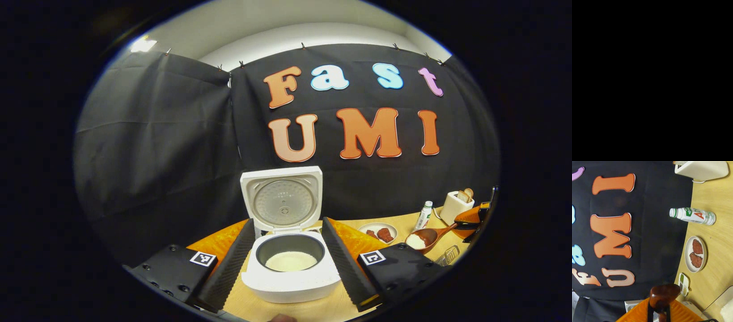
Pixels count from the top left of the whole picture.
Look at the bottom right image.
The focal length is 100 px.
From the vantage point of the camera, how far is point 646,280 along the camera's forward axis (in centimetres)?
83.8

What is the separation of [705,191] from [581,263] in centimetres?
101.8

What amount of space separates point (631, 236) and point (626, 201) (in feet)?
0.899

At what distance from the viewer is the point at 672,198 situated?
2.009 feet

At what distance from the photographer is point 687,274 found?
24.18 inches

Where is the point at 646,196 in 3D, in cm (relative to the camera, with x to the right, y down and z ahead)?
(-4.3, -33.0, 59.4)

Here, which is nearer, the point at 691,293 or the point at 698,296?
the point at 698,296

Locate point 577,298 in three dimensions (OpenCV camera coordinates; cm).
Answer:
(-86.6, 68.9, 73.3)

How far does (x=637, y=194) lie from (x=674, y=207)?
260 mm

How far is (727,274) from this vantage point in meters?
0.275

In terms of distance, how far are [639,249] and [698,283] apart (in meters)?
0.478

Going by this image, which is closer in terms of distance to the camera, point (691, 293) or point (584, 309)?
point (691, 293)

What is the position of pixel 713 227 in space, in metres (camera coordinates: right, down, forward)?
(0.259, -0.074, 0.381)

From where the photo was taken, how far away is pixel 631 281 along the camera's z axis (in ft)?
2.662

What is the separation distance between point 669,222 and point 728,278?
53.5 cm

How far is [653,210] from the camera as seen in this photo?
0.640 m

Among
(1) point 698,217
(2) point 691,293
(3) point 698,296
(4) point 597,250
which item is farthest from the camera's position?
(4) point 597,250

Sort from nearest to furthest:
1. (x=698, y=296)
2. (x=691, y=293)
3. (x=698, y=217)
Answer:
(x=698, y=217), (x=698, y=296), (x=691, y=293)

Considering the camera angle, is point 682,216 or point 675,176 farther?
point 675,176

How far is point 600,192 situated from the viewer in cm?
54.4

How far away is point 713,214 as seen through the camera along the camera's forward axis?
358 millimetres

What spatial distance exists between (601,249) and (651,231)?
396 millimetres

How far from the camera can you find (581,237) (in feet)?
2.081
